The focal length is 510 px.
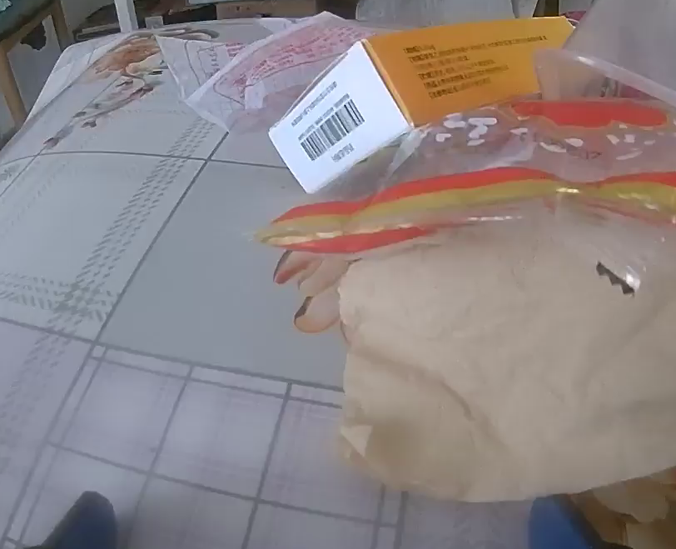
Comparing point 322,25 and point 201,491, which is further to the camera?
point 322,25

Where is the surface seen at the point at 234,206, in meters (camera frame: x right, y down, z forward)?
(-0.038, -0.026, 0.185)

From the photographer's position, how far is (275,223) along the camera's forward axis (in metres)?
0.114

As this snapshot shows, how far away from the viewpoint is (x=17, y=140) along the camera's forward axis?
0.238 m

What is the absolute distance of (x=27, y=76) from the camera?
1.236m

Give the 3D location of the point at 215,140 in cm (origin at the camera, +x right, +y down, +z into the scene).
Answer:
(-5.3, -6.1, 21.8)

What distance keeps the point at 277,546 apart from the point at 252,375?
1.88 inches

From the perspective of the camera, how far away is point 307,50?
0.237 metres

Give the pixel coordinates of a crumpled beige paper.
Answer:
[554,376]

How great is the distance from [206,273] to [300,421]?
61mm

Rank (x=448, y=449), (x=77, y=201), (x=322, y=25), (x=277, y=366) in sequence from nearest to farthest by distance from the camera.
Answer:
(x=448, y=449) < (x=277, y=366) < (x=77, y=201) < (x=322, y=25)

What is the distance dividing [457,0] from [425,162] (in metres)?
1.382

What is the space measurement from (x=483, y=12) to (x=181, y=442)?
1438mm

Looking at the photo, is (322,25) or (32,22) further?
(32,22)

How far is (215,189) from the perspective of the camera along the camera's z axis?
0.631ft

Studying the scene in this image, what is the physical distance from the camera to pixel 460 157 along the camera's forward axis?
0.309 feet

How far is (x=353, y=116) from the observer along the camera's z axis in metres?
0.151

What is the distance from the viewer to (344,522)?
109mm
